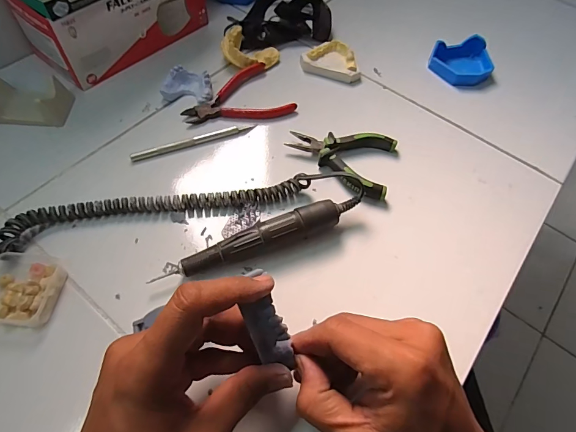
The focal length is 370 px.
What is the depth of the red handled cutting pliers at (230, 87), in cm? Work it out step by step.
Edges: (185, 122), (264, 65)
Real span across the view ≈ 11.4 cm
Span in pixels = √((264 − 185)² + (122 − 65)²) = 97 px
Distance = focal length × real span ÷ span in pixels = 370 × 11.4 ÷ 97 = 43.5 cm
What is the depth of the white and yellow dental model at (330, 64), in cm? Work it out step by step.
Edges: (300, 57), (360, 73)
Real span across the view ≈ 8.1 cm
Span in pixels = √((360 − 300)² + (73 − 57)²) = 62 px
Distance = focal length × real span ÷ span in pixels = 370 × 8.1 ÷ 62 = 48.3 cm
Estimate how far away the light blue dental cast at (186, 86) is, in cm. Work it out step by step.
Edges: (160, 88), (212, 88)
Real span across the view ≈ 6.1 cm
Span in pixels = 212 − 160 = 52 px
Distance = focal length × real span ÷ span in pixels = 370 × 6.1 ÷ 52 = 43.4 cm
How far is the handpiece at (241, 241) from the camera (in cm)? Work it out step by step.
Edges: (146, 282), (359, 201)
Real span across the view ≈ 20.2 cm
Span in pixels = √((359 − 146)² + (282 − 201)²) = 228 px
Distance = focal length × real span ÷ span in pixels = 370 × 20.2 ÷ 228 = 32.8 cm
